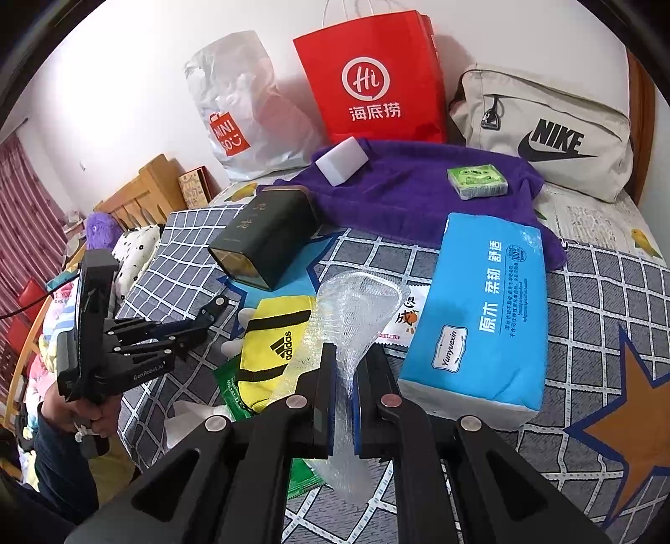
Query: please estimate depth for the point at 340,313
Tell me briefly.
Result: The depth of the point at 340,313 is 0.133 m.
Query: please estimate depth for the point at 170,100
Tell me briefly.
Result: The depth of the point at 170,100 is 0.559 m.
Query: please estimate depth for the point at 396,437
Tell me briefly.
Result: The depth of the point at 396,437 is 0.065 m.
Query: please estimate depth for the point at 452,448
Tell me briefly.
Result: The depth of the point at 452,448 is 0.060 m.
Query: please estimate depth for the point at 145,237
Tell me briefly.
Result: The depth of the point at 145,237 is 1.017 m.
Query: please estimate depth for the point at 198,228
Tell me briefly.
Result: The depth of the point at 198,228 is 0.433 m.
